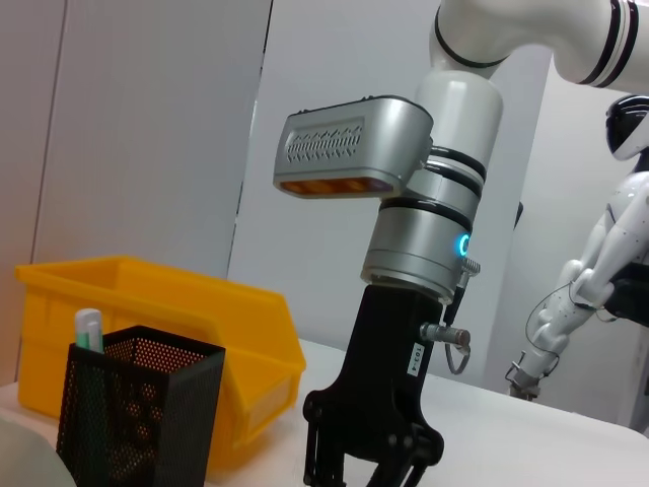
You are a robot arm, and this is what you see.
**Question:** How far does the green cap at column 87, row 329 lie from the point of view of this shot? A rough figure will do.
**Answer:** Roughly 372 mm.

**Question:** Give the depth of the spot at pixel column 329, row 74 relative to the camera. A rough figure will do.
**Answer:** Roughly 887 mm.

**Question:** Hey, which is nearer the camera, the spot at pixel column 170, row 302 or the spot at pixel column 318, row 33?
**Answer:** The spot at pixel column 170, row 302.

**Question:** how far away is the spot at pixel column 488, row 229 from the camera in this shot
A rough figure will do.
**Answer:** Roughly 857 mm.

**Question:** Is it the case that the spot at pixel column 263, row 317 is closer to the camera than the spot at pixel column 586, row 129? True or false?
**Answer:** True.

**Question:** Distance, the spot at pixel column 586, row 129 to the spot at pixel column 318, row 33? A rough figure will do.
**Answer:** Roughly 1808 mm.

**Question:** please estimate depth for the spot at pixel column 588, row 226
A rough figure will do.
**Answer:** Roughly 2396 mm.

